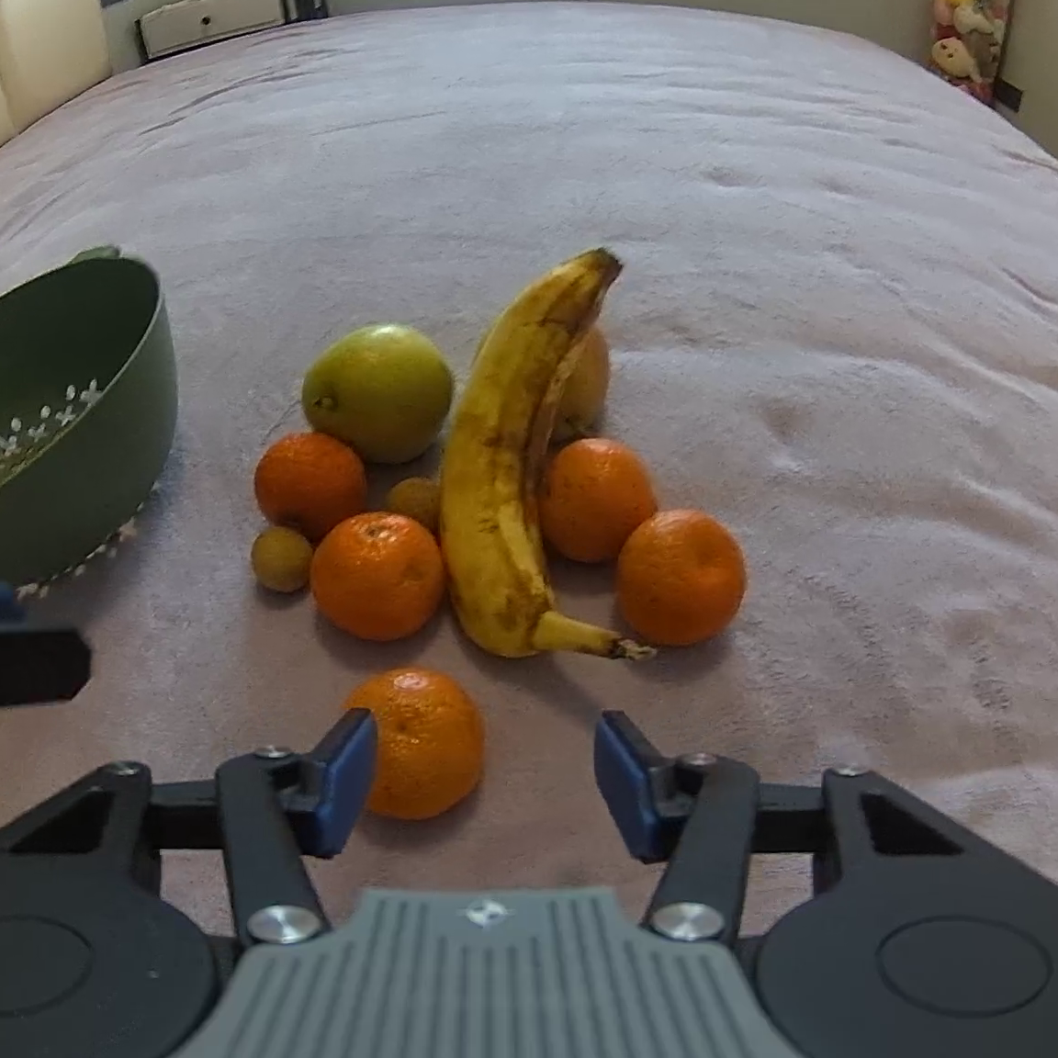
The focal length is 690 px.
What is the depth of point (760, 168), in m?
0.490
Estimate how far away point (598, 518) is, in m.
0.246
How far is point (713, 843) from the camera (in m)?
0.073
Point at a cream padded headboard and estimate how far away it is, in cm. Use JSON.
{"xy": [72, 53], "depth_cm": 110.5}
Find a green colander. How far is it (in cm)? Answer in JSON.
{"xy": [26, 439], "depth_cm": 34.9}
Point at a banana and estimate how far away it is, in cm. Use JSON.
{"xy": [495, 455], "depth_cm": 24.9}
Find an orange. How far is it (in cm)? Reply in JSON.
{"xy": [679, 571], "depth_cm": 22.0}
